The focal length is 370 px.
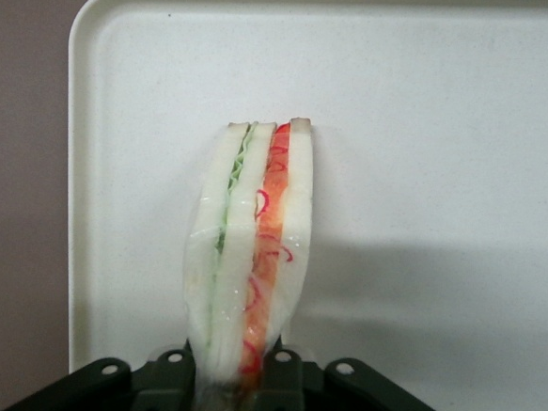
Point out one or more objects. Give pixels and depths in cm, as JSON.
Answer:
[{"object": "sandwich", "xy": [251, 254], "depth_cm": 13.9}, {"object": "tray", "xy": [434, 122], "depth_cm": 20.4}]

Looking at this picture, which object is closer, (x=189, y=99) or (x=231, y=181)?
(x=231, y=181)

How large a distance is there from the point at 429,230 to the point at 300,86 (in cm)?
11.0

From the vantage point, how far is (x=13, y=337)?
231 millimetres

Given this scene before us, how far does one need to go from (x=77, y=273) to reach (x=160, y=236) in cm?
5.5

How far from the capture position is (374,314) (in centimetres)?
21.3

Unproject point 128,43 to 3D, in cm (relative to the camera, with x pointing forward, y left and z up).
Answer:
(21.0, 8.5, 9.4)

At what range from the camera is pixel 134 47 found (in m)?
0.210

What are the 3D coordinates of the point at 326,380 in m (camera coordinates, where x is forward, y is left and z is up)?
(0.109, -0.016, -0.053)

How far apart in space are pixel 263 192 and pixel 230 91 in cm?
8.0

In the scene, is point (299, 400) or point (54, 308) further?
point (54, 308)

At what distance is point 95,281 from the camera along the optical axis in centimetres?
22.1

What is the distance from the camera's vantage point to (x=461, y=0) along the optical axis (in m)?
0.197

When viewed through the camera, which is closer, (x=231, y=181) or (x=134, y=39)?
(x=231, y=181)

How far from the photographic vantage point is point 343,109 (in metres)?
0.206

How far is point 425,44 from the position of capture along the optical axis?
202 millimetres

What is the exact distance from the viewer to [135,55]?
8.30 inches

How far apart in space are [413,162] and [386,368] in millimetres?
121
